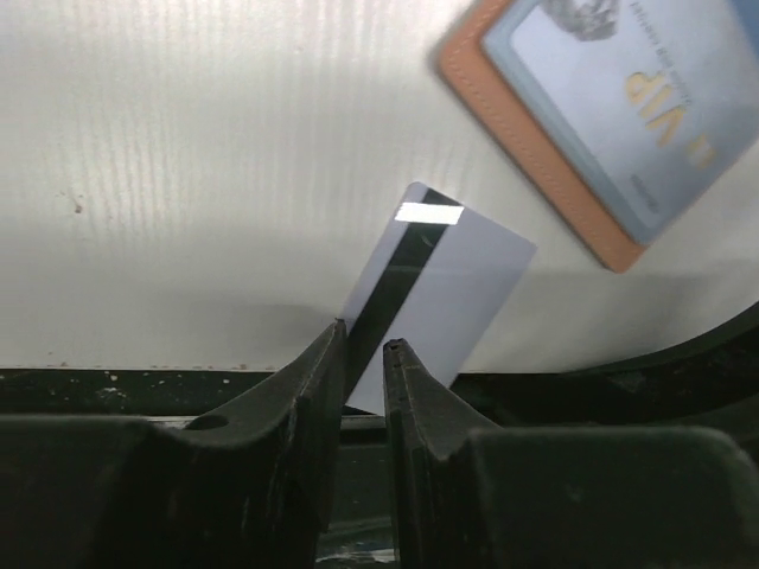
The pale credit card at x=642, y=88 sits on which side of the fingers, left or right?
Right
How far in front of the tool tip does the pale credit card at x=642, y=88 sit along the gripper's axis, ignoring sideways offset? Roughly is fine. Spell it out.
Five centimetres
